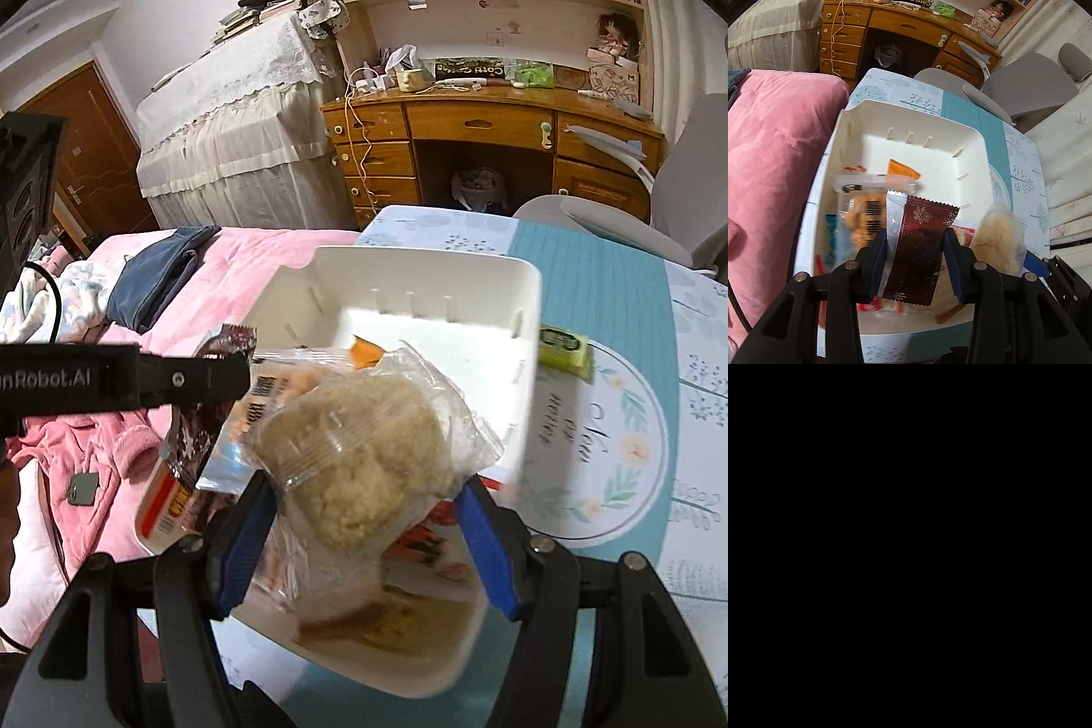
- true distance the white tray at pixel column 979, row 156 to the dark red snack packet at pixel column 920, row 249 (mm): 233
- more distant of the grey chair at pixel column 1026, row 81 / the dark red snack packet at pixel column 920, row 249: grey chair
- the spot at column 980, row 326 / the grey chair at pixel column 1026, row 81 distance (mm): 888
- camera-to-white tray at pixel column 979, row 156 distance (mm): 290
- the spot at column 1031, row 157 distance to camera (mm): 496
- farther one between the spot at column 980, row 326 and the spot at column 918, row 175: spot at column 918, row 175
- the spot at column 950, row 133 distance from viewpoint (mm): 300
